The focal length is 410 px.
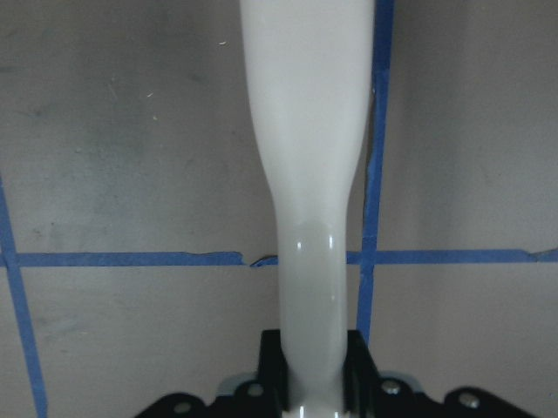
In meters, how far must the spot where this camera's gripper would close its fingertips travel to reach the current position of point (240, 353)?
0.14

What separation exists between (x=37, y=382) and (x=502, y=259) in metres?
0.34

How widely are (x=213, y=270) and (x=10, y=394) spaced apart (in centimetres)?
18.6

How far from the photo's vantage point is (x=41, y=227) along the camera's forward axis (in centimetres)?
26.1

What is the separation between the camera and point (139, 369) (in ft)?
0.97

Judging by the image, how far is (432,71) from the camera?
235mm

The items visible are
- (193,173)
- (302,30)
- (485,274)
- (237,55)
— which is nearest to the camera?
(302,30)

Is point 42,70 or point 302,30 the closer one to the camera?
point 302,30

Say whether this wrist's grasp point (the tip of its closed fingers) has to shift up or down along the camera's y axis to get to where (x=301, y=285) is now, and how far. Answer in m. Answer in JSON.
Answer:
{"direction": "up", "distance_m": 0.034}

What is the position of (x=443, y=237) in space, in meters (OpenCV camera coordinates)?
(0.108, 0.018, 0.267)

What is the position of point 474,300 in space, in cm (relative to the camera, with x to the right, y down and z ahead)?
(13.6, 6.3, 28.2)

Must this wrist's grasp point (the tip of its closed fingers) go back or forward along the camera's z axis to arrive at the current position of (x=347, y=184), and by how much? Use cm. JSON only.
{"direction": "back", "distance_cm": 2.8}

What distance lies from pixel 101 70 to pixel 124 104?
2.2 cm

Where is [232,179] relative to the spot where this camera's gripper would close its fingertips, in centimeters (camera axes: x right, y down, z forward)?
(-4.2, -7.7, 9.3)

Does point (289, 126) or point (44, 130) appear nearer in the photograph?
point (289, 126)

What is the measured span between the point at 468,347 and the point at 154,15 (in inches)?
11.88

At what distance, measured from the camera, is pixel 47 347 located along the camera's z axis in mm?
288

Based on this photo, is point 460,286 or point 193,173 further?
point 460,286

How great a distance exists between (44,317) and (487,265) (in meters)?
0.31

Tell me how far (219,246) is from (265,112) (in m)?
0.16

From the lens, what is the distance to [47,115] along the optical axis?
24.0 cm

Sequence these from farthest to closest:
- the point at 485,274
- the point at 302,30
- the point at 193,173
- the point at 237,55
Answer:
the point at 485,274
the point at 193,173
the point at 237,55
the point at 302,30

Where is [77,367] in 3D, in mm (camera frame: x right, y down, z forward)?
(-148, 115, 294)

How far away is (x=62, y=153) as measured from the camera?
0.25 m

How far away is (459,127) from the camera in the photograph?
0.24m

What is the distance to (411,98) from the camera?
0.24 m

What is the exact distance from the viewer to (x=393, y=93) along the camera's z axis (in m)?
0.24
